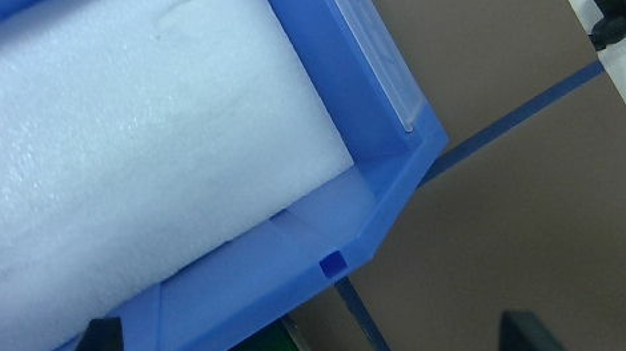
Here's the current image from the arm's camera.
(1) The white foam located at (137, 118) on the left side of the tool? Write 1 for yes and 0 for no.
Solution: 1
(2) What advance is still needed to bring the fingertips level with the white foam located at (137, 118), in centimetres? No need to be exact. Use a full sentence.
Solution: In the gripper's forward direction, the gap from the tips to the white foam located at (137, 118) measures 20 centimetres.
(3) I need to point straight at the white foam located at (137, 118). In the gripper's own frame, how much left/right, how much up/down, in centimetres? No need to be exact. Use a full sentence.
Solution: The in-plane displacement from the gripper axis to the white foam located at (137, 118) amounts to 8 centimetres to the left and 3 centimetres up.
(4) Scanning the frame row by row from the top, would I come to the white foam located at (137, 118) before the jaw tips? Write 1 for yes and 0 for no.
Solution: 1.
